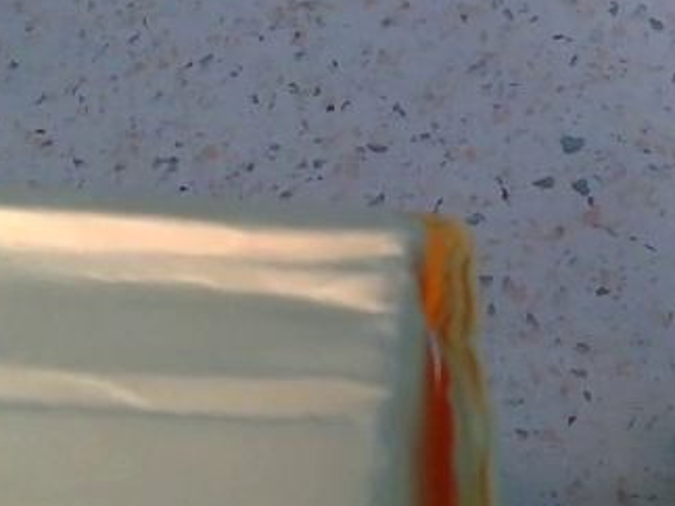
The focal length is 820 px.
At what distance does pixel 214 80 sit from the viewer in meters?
0.180

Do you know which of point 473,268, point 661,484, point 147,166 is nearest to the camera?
point 661,484

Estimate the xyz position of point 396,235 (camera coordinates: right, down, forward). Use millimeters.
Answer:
(11, -3, 156)

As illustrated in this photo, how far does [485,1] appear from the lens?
165mm

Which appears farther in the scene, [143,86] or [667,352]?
[143,86]

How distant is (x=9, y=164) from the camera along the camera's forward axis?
0.190 m

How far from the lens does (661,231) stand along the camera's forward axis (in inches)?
5.47

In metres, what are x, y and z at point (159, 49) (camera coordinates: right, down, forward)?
(-0.039, -0.046, 0.188)

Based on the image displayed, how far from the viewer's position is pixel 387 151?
6.34 inches

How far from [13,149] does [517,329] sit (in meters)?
0.121

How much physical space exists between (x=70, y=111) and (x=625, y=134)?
4.77 inches

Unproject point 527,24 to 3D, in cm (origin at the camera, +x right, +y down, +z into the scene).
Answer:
(3.8, -4.6, 16.1)

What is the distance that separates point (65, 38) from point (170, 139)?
0.043m

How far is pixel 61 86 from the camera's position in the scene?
0.633 feet

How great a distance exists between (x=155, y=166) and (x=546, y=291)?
0.284 feet

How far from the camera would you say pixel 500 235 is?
0.148m

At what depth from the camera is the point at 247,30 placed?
182 mm

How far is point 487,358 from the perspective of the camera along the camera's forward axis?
0.141 meters

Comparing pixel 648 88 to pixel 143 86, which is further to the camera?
pixel 143 86

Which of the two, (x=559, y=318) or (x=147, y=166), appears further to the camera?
(x=147, y=166)

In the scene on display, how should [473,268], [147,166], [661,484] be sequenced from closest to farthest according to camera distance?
[661,484] → [473,268] → [147,166]

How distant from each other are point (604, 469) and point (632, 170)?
5.3 centimetres
